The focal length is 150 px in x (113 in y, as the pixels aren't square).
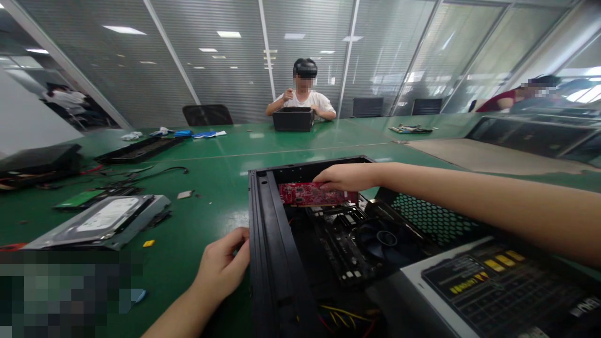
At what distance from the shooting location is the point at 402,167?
21.7cm

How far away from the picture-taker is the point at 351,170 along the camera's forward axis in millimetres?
249

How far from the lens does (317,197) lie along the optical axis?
0.314 metres

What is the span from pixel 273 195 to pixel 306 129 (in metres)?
0.988

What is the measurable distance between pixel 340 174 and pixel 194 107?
2.355 meters

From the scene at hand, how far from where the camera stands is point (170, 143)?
0.878 metres

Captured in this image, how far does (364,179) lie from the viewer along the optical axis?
0.237 metres

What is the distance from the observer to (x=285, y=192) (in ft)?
1.022

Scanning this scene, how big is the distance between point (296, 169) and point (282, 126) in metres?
0.861

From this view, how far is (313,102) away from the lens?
1359 millimetres

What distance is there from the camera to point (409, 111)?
3.295 metres

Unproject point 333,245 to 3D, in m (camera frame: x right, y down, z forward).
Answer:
(0.059, 0.185, 0.285)

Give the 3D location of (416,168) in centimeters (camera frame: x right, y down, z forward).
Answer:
(16.1, -1.1, 20.7)

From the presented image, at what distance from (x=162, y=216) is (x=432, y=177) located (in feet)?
1.923

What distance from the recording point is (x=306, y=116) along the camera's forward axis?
1.042 metres

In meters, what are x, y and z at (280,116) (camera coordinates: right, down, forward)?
(-0.158, -0.531, 1.022)
